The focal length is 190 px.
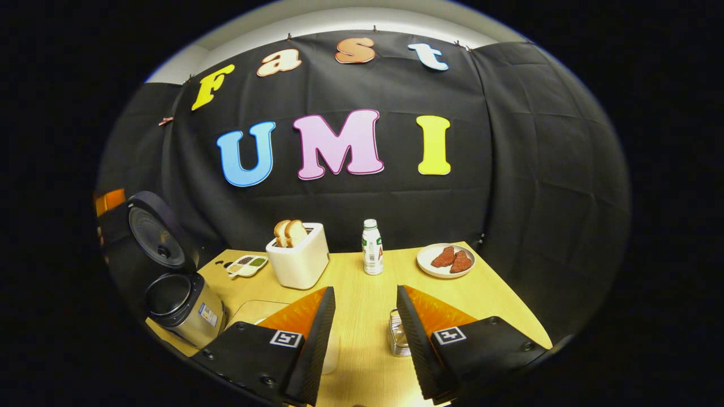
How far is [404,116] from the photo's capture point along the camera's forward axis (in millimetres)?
694

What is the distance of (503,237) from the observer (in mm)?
711

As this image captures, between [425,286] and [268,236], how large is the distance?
0.708 meters

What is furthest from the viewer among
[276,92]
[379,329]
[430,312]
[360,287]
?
[276,92]

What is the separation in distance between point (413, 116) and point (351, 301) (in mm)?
836

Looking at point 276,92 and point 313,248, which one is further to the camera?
point 276,92

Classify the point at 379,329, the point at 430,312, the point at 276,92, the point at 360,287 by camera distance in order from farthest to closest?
the point at 276,92
the point at 360,287
the point at 379,329
the point at 430,312

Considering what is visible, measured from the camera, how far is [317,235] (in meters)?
0.563

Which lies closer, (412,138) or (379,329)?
(379,329)

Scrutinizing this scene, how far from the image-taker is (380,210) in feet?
2.588

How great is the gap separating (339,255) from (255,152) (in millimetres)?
624

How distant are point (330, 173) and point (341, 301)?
21.50 inches

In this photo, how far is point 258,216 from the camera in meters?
0.734

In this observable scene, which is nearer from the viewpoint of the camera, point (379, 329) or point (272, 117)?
point (379, 329)

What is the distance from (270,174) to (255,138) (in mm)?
214

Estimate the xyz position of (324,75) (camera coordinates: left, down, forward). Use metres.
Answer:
(0.185, -0.691, 0.603)

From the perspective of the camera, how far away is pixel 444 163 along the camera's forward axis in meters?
0.758

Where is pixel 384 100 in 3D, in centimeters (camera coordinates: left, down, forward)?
(-8.9, -53.7, 66.8)

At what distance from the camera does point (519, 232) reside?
0.619 metres

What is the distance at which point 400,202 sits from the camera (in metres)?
0.787

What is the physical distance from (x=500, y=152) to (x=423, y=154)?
450 mm

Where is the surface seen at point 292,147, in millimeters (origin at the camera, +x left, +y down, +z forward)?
(306, -291, 683)

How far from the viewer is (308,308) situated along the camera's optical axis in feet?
0.338
